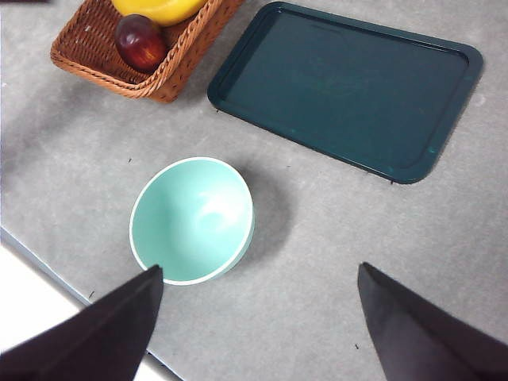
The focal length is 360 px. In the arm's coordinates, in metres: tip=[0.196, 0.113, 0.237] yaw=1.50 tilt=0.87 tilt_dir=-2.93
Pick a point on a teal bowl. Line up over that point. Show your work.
Teal bowl: pixel (192, 220)
Going straight down, the gripper lands at: (336, 329)
Offset right in the picture ≈ -0.142 m
Offset up in the picture ≈ 0.109 m
Picture right, in the arm's axes = (cos(yaw), sin(yaw)) = (cos(1.50), sin(1.50)) = (0.071, 0.997)
Picture up, in the arm's axes = (-sin(yaw), cos(yaw)) = (-0.997, 0.071)
Move = offset right × picture right + offset up × picture up = -0.142 × (0.071, 0.997) + 0.109 × (-0.997, 0.071) = (-0.119, -0.134) m
Target = tip + move = (0.196, 0.113) + (-0.119, -0.134) = (0.077, -0.021) m
Length of the move = √((-0.119)² + (-0.134)²) = 0.179 m
Lined up to begin with (within 0.02 m)? 0.179 ≥ 0.02, so no
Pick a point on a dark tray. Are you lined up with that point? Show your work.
Dark tray: pixel (349, 88)
Going straight down, the gripper lands at: (336, 329)
Offset right in the picture ≈ 0.035 m
Offset up in the picture ≈ 0.242 m
Picture right, in the arm's axes = (cos(yaw), sin(yaw)) = (cos(1.50), sin(1.50)) = (0.071, 0.997)
Picture up, in the arm's axes = (-sin(yaw), cos(yaw)) = (-0.997, 0.071)
Move = offset right × picture right + offset up × picture up = 0.035 × (0.071, 0.997) + 0.242 × (-0.997, 0.071) = (-0.239, 0.052) m
Target = tip + move = (0.196, 0.113) + (-0.239, 0.052) = (-0.043, 0.165) m
Length of the move = √((-0.239)² + 0.052²) = 0.245 m
Lined up (within 0.02 m)? 0.245 ≥ 0.02, so no
